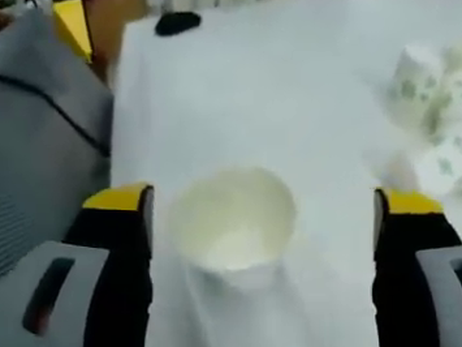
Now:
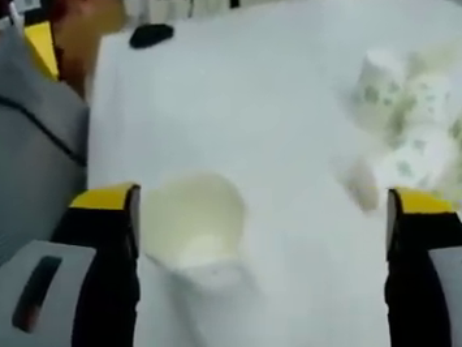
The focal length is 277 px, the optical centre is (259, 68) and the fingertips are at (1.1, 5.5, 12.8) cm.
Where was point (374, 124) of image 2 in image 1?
[408, 121]
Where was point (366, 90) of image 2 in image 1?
[403, 85]
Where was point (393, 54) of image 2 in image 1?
[430, 49]
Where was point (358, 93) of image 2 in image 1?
[395, 87]
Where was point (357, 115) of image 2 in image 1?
[392, 110]
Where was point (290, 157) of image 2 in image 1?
[326, 151]
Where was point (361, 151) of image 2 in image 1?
[400, 147]
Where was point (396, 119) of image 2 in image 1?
[431, 116]
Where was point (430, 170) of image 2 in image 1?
out of view
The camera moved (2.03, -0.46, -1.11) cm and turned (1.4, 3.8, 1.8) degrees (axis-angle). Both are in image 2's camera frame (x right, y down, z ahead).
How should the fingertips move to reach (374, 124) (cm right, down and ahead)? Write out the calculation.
Match in image 1: (408, 121)
Lens distortion: too large to triangulate
Depth by eye ≈ 31.1 cm
Right of the camera ≈ 13.9 cm
Down from the camera ≈ 6.8 cm
Offset = (right, down, depth) − fingertips = (13.9, 6.8, 31.1) − (1.1, 5.5, 12.8) = (12.8, 1.3, 18.3) cm
Between the fingers? no
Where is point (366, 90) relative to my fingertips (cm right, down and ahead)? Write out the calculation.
Match in image 1: (403, 85)
Lens distortion: too large to triangulate
Depth by eye ≈ 30.4 cm
Right of the camera ≈ 12.3 cm
Down from the camera ≈ 2.6 cm
Offset = (right, down, depth) − fingertips = (12.3, 2.6, 30.4) − (1.1, 5.5, 12.8) = (11.2, -2.9, 17.6) cm
Between the fingers? no
